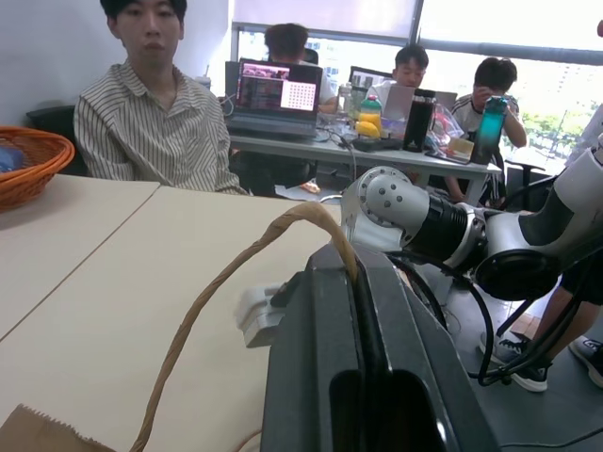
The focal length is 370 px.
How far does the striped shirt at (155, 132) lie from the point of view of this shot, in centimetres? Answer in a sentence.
The striped shirt at (155, 132) has a depth from the camera of 90 centimetres.
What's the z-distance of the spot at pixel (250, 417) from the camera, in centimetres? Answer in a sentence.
The spot at pixel (250, 417) appears at a camera distance of 29 centimetres.
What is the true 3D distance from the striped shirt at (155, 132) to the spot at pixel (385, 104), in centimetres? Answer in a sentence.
As the crow flies, the striped shirt at (155, 132) to the spot at pixel (385, 104) is 92 centimetres.
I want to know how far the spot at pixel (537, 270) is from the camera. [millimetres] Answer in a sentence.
Looking through the camera, the spot at pixel (537, 270) is about 315 millimetres away.
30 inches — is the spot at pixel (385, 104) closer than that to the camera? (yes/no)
no
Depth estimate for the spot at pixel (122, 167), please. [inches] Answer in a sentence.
The estimated depth of the spot at pixel (122, 167) from the camera is 35 inches.
